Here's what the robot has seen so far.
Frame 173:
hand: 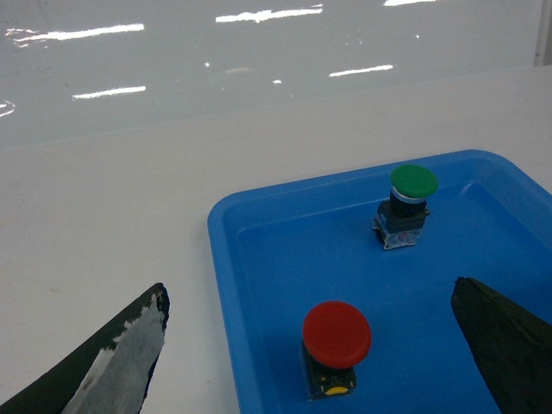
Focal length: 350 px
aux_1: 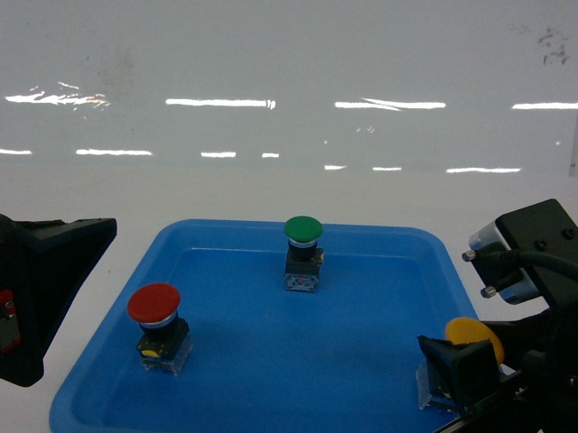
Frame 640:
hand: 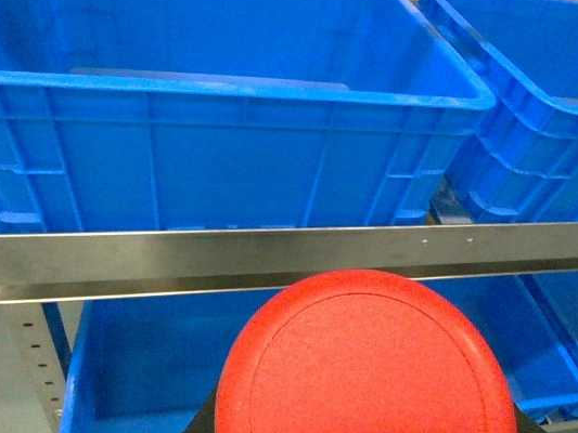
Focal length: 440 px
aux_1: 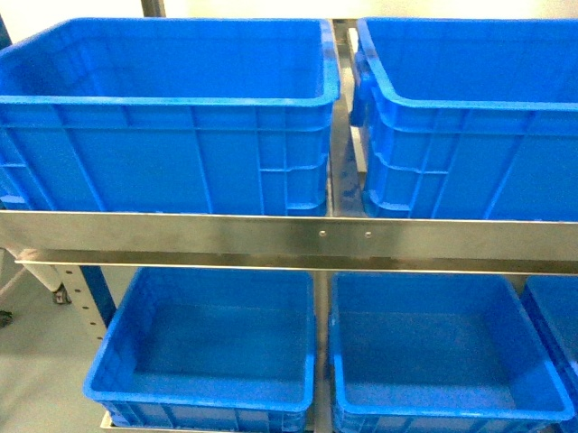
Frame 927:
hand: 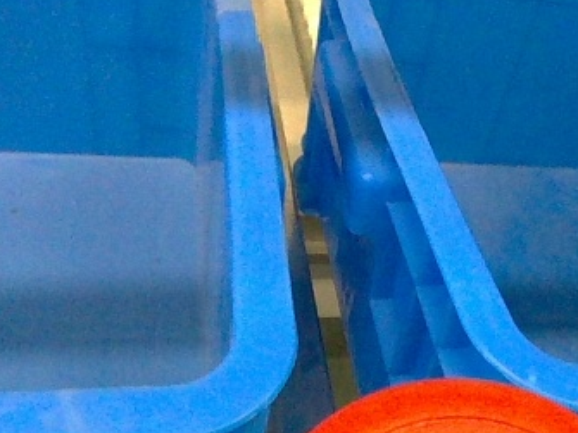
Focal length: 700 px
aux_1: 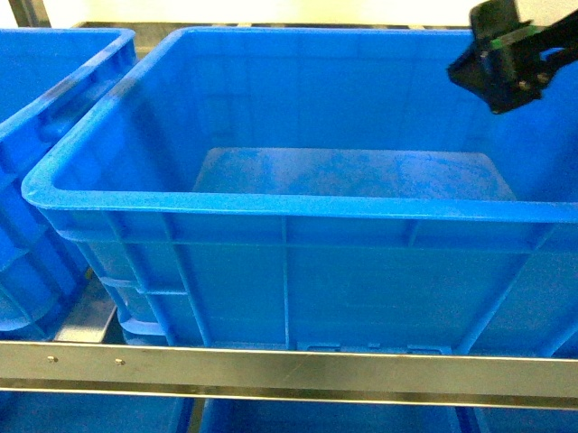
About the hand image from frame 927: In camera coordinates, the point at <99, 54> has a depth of 41.5 cm.
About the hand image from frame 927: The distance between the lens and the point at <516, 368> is 16.1 cm.
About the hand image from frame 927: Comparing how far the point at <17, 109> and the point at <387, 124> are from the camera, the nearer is the point at <387, 124>.
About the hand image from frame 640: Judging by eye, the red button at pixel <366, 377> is 6.9 cm from the camera.
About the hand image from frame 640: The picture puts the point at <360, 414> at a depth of 6.7 cm.
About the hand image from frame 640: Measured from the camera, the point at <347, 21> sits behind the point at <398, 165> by 20.0 cm.
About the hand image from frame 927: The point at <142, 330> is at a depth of 36.8 cm.
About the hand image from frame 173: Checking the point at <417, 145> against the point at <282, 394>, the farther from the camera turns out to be the point at <417, 145>.
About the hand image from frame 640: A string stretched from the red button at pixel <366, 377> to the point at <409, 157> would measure 33.8 cm.
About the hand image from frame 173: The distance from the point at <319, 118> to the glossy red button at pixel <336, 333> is 37.3 cm.
